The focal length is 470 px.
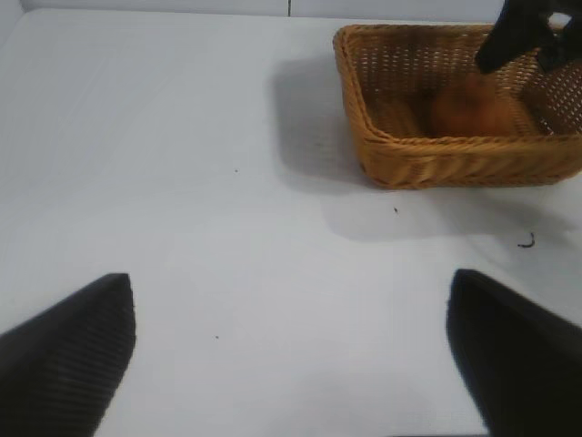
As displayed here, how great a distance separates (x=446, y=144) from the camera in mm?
403

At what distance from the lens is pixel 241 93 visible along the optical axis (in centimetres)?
56.4

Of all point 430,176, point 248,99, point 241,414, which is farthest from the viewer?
point 248,99

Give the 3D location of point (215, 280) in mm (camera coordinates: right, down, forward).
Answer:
(-70, 64, 404)

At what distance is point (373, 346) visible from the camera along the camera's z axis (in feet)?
1.234

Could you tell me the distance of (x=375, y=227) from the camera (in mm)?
450

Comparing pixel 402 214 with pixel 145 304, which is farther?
pixel 402 214

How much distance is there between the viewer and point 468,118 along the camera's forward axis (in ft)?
1.571

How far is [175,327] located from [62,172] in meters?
0.210

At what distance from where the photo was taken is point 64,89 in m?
0.551

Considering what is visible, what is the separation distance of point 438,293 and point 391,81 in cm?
26.9

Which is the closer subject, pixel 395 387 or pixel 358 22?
pixel 395 387

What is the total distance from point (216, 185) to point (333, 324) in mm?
182

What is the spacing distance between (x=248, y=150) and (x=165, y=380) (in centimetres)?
24.7

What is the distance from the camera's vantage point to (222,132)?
1.703 feet

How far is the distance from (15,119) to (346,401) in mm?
448

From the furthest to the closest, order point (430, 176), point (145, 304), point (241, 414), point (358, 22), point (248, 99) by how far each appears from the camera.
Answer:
point (358, 22)
point (248, 99)
point (430, 176)
point (145, 304)
point (241, 414)

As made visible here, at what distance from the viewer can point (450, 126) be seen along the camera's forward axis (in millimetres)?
487

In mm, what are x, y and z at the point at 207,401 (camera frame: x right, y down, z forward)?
(-65, 141, 343)

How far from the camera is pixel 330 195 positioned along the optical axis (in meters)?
0.471

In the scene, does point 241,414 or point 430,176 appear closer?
point 241,414

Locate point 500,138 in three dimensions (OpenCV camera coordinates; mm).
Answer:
(179, -59, 414)

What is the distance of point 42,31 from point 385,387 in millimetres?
607
